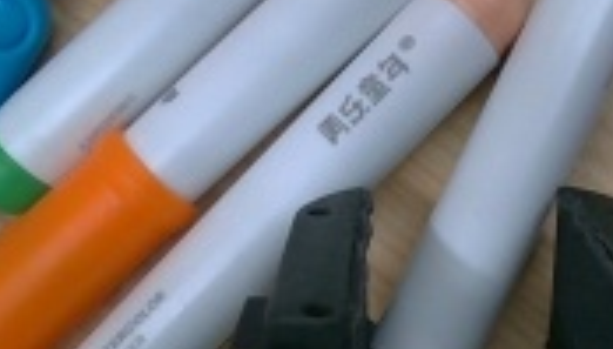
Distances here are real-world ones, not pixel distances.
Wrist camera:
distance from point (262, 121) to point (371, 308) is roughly 3.2cm
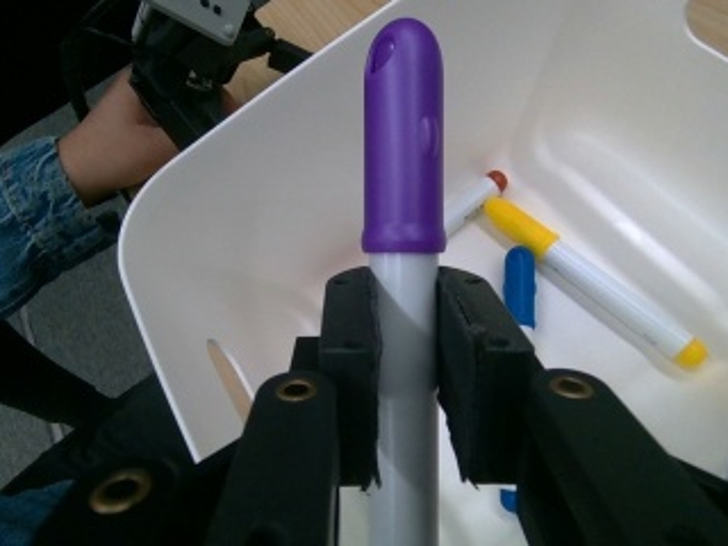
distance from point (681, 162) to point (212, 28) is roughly 25.9cm
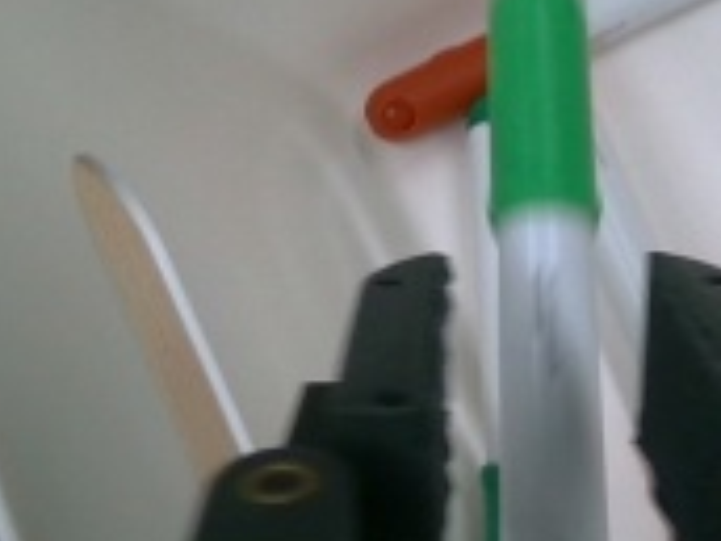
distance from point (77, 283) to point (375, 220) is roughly 11.8cm
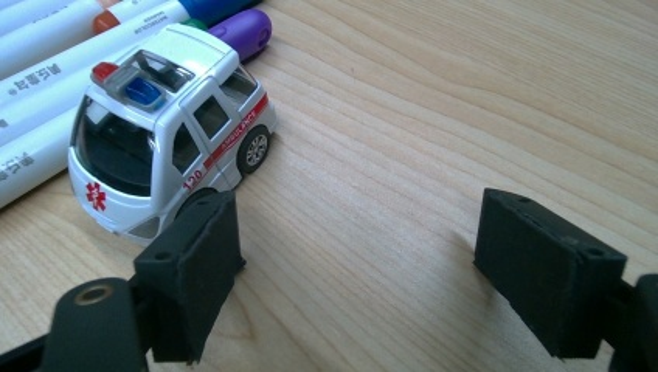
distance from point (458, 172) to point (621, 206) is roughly 5.5cm
